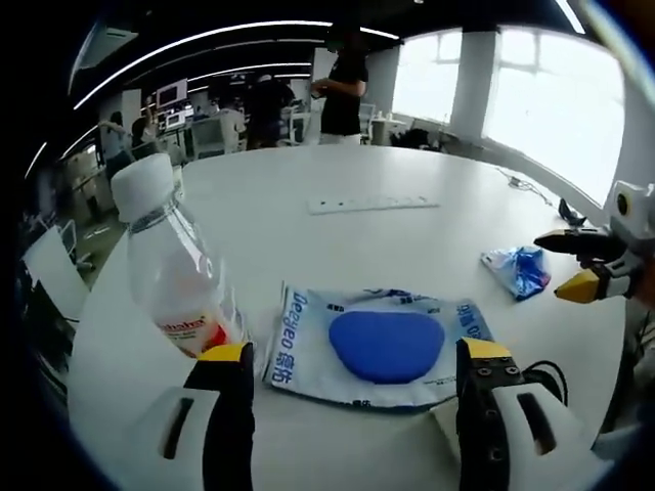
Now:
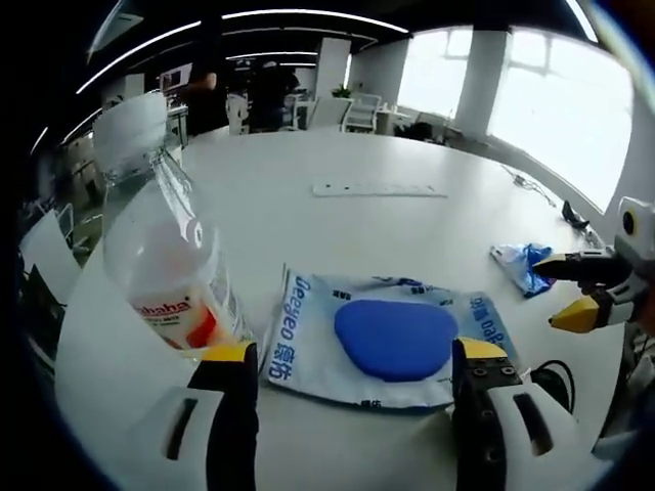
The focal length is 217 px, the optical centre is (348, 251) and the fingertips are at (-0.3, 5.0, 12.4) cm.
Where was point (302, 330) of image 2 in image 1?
[300, 341]
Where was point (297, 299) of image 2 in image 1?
[295, 312]
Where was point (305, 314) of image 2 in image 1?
[303, 326]
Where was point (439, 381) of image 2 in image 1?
[426, 383]
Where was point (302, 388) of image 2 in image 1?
[300, 390]
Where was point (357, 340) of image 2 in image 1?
[350, 347]
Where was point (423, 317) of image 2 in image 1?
[411, 325]
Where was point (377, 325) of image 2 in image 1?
[367, 334]
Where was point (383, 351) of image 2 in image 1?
[373, 357]
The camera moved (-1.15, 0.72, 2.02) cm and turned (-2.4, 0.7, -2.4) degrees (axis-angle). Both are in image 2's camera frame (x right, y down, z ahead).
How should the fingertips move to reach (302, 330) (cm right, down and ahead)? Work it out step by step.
Match in image 1: (300, 341)
Lens distortion: small
Corrected for the turn = (300, 341) rotated by (2.4, -0.7, 2.4) degrees = (295, 329)
Shift in x = 295 − 302 = -7 px, too small to triangulate
Estimated depth ≈ 16.3 cm
Right of the camera ≈ -3.7 cm
Down from the camera ≈ 6.4 cm
From the fingertips = (right, down, depth) − fingertips = (-3.7, 6.4, 16.3) − (-0.3, 5.0, 12.4) = (-3.4, 1.4, 3.9) cm
Between the fingers? no
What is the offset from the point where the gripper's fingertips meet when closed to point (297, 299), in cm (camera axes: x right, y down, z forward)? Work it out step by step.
Match in image 1: (295, 312)
Lens distortion: small
Corrected for the turn = (295, 312) rotated by (2.4, -0.7, 2.4) degrees = (290, 300)
Shift in x = 290 − 297 = -7 px, too small to triangulate
Estimated depth ≈ 17.6 cm
Right of the camera ≈ -4.3 cm
Down from the camera ≈ 4.0 cm
From the fingertips = (right, down, depth) − fingertips = (-4.3, 4.0, 17.6) − (-0.3, 5.0, 12.4) = (-4.0, -1.0, 5.2) cm
Between the fingers? no
